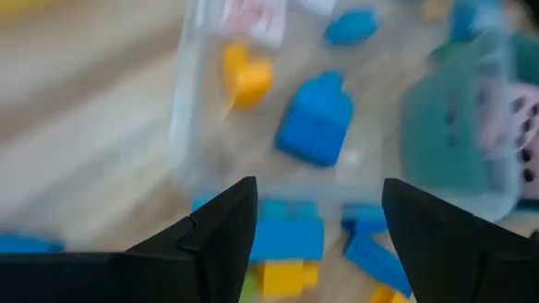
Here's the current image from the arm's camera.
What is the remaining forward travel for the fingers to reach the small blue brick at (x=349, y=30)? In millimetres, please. Looks like 275mm.
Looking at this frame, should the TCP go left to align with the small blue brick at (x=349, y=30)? no
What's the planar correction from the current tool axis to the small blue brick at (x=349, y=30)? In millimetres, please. It's 50mm right and 56mm up.
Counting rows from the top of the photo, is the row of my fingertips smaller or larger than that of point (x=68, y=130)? The row number is larger for the fingertips.
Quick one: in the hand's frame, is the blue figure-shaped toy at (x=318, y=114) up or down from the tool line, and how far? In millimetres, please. The gripper should go 25mm down.
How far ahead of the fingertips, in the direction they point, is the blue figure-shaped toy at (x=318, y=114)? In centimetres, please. Around 20.2cm forward.
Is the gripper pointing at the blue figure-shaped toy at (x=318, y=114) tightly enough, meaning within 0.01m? no
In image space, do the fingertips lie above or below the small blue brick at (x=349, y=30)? The fingertips appear below the small blue brick at (x=349, y=30) in the photo.
